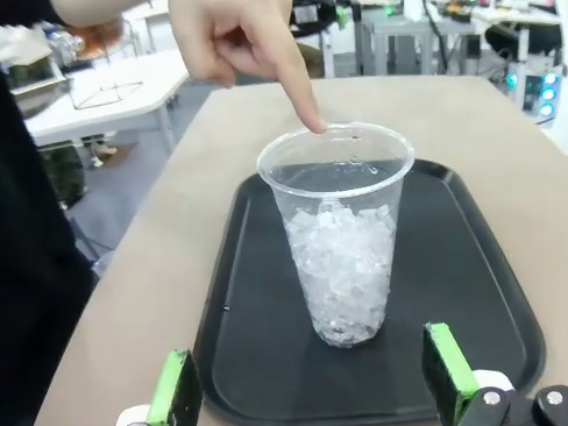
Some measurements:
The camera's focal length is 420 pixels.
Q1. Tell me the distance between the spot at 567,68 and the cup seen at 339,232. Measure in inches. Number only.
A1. 28.0

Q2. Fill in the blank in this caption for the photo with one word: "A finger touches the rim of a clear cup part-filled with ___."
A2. Ice

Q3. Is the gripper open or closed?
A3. The gripper is open, with its two fingers spread well apart.

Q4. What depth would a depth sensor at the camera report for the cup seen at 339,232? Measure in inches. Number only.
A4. 9.1

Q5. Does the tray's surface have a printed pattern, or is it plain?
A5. The tray's surface is plain and dark, with no printed pattern.

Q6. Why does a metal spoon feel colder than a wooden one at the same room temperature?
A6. Metal conducts heat away from your hand faster than wood does.

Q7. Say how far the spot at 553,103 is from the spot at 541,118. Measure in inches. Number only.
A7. 5.5

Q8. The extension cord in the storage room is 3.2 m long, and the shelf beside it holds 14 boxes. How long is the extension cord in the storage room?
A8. 3.2 m

